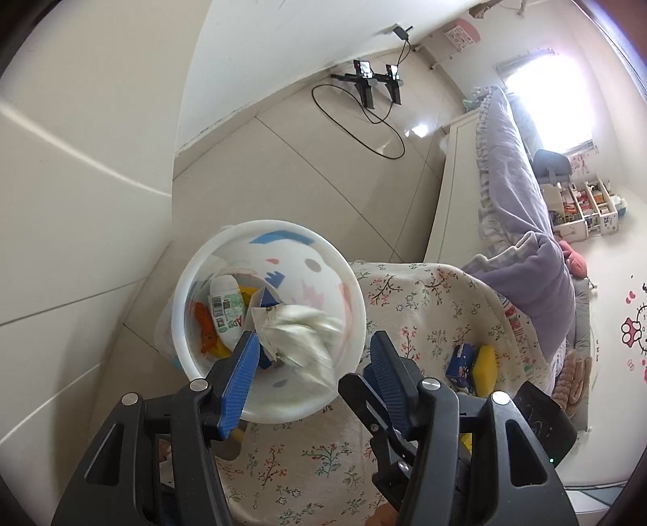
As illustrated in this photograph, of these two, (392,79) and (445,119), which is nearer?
(392,79)

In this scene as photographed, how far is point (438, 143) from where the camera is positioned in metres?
1.21

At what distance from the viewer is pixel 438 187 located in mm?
1077

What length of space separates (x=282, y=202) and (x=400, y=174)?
0.56 meters

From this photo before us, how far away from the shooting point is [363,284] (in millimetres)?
377

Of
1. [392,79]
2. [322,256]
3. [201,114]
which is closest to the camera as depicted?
[322,256]

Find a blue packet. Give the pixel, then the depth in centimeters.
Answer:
(461, 362), 32.4 centimeters

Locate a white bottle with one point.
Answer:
[227,302]

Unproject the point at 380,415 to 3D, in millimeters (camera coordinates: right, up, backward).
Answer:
(41, -93, -139)

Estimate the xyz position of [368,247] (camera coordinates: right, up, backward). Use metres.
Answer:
(0.157, 0.075, -0.740)

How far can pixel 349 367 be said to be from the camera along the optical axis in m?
0.24

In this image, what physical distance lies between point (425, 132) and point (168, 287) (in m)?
1.41

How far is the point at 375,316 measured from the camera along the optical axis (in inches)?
12.59

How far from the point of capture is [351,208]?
725 millimetres

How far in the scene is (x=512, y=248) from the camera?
325 mm

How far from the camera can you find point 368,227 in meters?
0.75

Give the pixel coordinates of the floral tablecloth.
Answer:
(417,308)

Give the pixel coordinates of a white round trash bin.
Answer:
[194,291]

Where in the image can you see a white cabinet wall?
(81, 202)

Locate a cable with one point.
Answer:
(381,123)

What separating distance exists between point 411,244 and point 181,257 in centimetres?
74.8

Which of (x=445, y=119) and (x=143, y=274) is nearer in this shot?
(x=143, y=274)

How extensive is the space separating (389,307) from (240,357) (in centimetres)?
25.7
